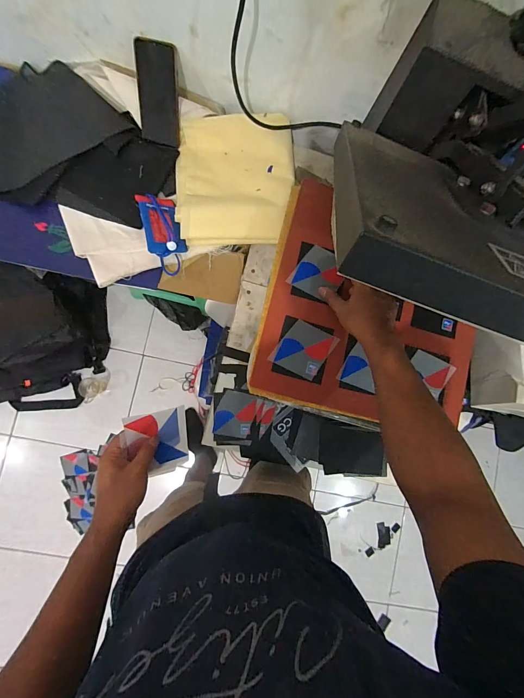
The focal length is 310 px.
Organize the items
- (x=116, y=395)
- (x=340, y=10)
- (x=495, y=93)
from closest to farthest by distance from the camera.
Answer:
(x=495, y=93)
(x=340, y=10)
(x=116, y=395)

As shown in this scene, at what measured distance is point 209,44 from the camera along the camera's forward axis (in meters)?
0.549

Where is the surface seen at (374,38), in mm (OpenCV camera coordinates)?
(179, -493, 489)

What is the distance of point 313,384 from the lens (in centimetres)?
52.6

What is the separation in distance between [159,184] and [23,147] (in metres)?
0.276

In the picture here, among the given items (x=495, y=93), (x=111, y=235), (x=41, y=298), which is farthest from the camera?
(x=41, y=298)

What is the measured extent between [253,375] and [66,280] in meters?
0.942

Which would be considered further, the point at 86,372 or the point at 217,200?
the point at 86,372

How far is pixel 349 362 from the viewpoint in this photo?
21.12 inches

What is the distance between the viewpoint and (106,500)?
38.8 cm

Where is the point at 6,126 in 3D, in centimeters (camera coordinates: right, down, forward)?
(-51.6, -45.1, 62.4)

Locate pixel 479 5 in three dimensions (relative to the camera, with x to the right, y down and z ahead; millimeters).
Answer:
(287, -455, 408)

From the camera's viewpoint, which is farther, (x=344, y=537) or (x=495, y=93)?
(x=344, y=537)

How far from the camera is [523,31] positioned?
397 millimetres

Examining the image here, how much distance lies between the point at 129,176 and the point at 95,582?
698 millimetres

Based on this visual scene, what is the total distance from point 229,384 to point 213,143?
51.7 centimetres

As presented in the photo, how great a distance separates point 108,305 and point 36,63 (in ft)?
2.348

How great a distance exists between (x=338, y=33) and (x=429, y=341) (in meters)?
0.529

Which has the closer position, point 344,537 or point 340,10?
point 340,10

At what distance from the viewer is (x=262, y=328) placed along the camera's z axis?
530mm

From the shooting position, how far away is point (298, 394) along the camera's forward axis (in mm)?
525

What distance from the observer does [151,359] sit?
1.226 metres

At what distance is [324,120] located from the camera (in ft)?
2.155
